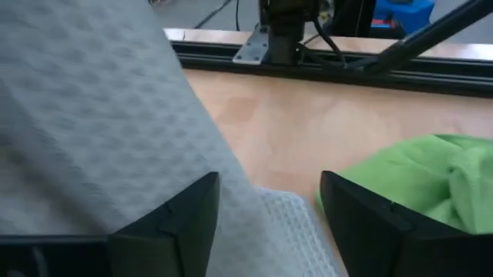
Prompt: How far must the arm move sideways so the gripper is aligned with the grey fabric near <92, 122>, in millimeters? Count left as positive.
Response: 66

Prompt: To have my jaws aim straight at the grey fabric near <92, 122>, which way in my camera view: up or down?
Response: up

